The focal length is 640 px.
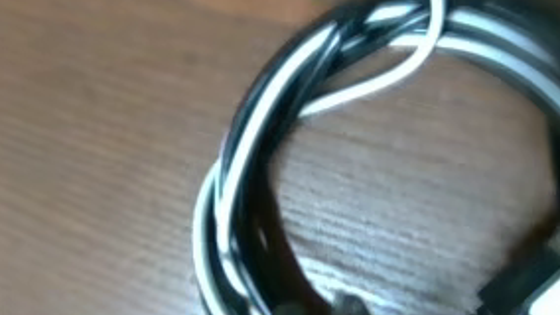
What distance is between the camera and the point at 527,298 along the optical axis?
0.489 feet

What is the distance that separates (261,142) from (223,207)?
0.021 m

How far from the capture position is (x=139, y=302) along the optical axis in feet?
0.685

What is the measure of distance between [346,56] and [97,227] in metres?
0.102

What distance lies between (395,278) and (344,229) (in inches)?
0.77

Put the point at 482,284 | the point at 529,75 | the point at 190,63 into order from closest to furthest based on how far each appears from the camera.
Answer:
the point at 529,75
the point at 482,284
the point at 190,63

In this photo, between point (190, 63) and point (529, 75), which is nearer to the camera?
point (529, 75)

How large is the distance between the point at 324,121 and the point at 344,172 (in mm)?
15

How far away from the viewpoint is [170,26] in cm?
19.7

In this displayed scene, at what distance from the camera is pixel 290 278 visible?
18.9 centimetres

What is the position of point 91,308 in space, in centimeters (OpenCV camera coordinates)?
(-6.2, 5.0, 21.6)

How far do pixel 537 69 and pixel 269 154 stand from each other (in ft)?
0.249

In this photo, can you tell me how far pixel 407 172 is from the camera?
173mm

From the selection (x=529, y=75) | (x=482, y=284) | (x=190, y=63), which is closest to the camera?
(x=529, y=75)

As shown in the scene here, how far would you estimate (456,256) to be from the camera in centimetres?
17.0

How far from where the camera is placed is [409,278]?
0.575 ft

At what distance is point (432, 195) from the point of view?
0.171 m

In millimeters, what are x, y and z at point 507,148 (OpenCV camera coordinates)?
(59, -2, 163)

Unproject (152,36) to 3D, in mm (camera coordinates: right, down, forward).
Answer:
(-39, -38, 199)

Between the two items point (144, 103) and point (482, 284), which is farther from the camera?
point (144, 103)

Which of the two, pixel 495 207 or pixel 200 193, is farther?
pixel 200 193

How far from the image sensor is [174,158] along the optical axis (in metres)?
0.200
